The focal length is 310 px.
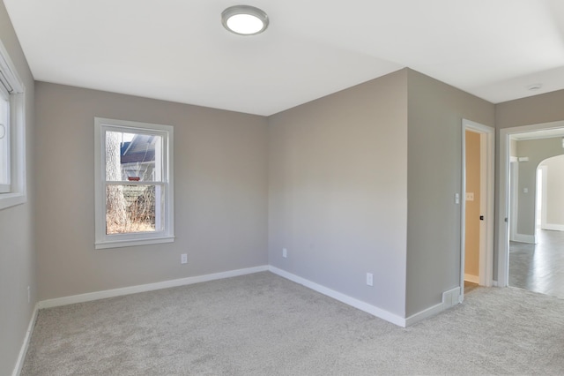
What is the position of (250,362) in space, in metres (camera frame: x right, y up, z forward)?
(-0.23, -1.29, 2.33)

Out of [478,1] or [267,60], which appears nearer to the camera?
[478,1]

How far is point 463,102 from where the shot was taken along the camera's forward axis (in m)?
3.55

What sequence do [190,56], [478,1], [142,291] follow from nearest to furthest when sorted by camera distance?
1. [478,1]
2. [190,56]
3. [142,291]

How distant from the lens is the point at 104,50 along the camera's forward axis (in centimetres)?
258

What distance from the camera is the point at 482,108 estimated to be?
3.87 m

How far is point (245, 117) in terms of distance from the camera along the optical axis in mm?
4695

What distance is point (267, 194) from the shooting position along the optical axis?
4.91m

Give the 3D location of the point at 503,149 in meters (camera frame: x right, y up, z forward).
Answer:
(2.85, 0.49, 4.02)

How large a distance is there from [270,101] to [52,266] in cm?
312

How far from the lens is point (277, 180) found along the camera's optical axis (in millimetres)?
4730

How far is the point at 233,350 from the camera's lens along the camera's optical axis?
2.48 meters

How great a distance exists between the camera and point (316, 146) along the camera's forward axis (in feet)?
13.0

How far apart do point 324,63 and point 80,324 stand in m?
3.30

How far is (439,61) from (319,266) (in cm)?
257

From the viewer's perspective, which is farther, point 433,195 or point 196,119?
point 196,119

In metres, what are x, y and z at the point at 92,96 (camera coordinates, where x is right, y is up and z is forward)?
(-2.16, 1.04, 3.56)

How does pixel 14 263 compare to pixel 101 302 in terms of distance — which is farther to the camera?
pixel 101 302

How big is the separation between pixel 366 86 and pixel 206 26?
1802 millimetres

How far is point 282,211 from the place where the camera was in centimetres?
462

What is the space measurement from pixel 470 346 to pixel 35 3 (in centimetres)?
395

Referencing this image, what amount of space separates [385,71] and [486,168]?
2167 millimetres

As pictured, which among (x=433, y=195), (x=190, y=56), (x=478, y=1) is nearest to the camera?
(x=478, y=1)
